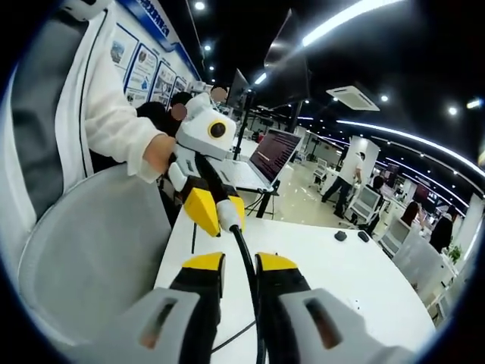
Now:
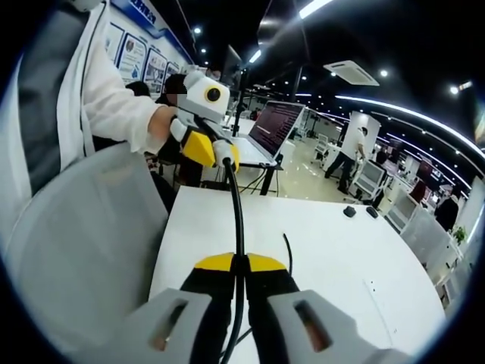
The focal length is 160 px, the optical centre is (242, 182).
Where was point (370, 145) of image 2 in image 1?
[369, 170]
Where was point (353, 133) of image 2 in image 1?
[352, 157]
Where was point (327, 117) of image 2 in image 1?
[328, 141]
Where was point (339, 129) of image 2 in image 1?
[339, 153]
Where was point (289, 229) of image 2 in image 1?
[282, 250]
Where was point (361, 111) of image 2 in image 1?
[361, 135]
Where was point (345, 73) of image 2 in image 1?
[347, 98]
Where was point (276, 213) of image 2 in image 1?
[270, 235]
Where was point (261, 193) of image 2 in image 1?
[258, 216]
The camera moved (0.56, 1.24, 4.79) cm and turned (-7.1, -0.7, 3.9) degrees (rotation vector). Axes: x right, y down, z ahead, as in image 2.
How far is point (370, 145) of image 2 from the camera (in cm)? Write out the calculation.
In image 1: (369, 170)
Lens distortion: too large to triangulate
Depth by eye ≈ 426.7 cm
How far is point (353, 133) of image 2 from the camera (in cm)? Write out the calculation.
In image 1: (352, 157)
Lens distortion: too large to triangulate
Depth by eye ≈ 273.3 cm
